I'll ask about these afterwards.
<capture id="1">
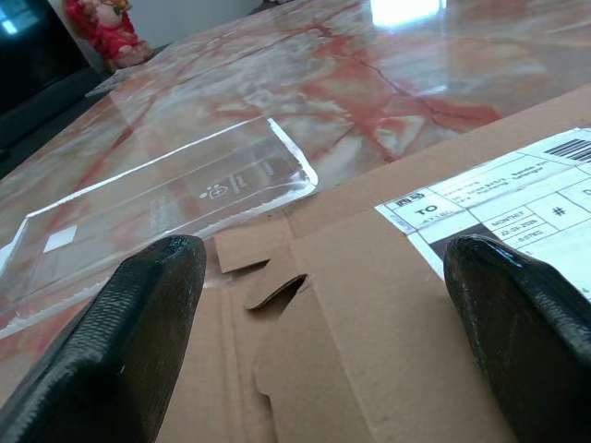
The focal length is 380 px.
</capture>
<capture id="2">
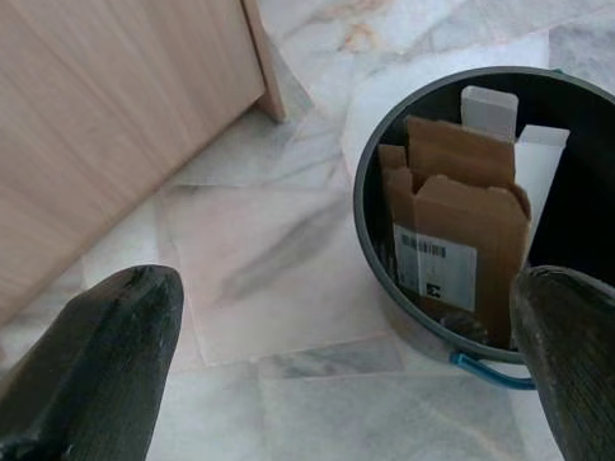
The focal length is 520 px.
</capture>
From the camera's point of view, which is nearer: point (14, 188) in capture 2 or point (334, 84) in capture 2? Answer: Point (14, 188) in capture 2.
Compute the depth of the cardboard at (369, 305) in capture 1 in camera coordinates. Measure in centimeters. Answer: 11.6 cm.
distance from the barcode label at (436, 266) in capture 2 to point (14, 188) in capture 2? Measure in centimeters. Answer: 46.5 cm.
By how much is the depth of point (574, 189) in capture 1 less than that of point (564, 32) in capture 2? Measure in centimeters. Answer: 75.1 cm.
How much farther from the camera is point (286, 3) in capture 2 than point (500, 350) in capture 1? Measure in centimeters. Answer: 87.9 cm.
